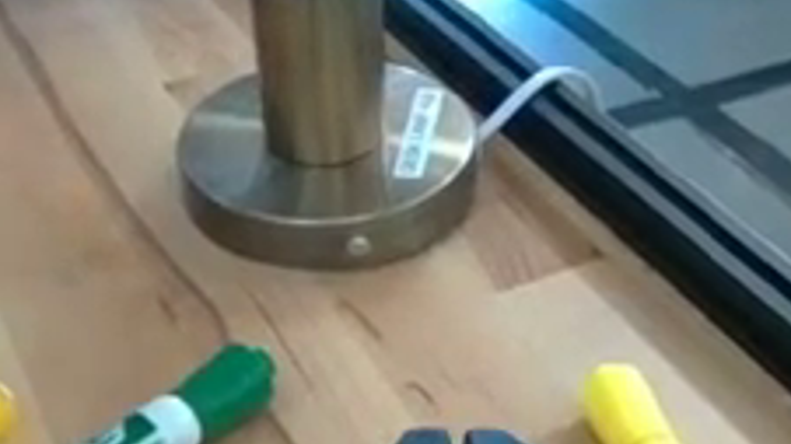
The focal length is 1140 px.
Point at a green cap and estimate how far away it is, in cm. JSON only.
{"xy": [229, 389], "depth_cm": 29.3}
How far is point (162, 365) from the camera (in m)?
0.32
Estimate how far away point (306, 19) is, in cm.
33.0
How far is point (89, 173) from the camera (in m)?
0.39
